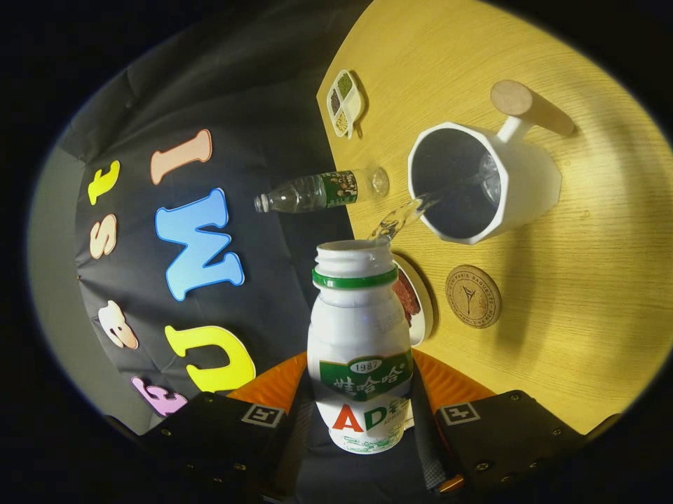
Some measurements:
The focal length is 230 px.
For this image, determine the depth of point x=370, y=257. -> 9.5 cm
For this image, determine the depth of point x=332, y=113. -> 45.7 cm
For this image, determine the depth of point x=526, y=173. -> 9.1 cm
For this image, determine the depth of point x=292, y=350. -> 65.9 cm
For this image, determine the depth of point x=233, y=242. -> 66.2 cm
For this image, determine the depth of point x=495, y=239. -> 20.3 cm
